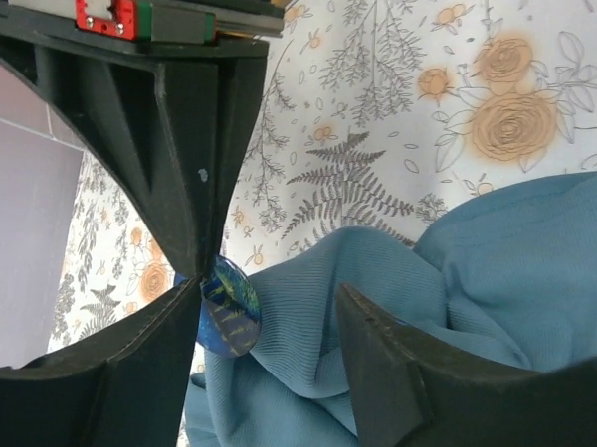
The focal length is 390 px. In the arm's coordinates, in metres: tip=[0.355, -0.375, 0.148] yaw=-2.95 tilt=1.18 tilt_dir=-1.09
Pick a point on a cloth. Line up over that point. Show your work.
Cloth: at (498, 278)
Where the gripper would land: (327, 297)
Offset right in the image ≈ 0.070 m
Offset up in the image ≈ 0.010 m
Image right, in the arm's axes = (cos(yaw), sin(yaw)) = (cos(-2.95), sin(-2.95)) = (-0.982, -0.190)
Image up, in the arm's axes = (-sin(yaw), cos(yaw)) = (0.190, -0.982)
Move = offset right * image right + offset up * image up = 0.070 * (-0.982, -0.190) + 0.010 * (0.190, -0.982) = (-0.067, -0.023) m
Goal = tip + move = (0.355, -0.375) + (-0.067, -0.023) = (0.288, -0.398) m
Length of the move = sqrt((-0.067)^2 + (-0.023)^2) = 0.071 m
Lined up before the move (within 0.02 m)? 0.071 >= 0.02, so no
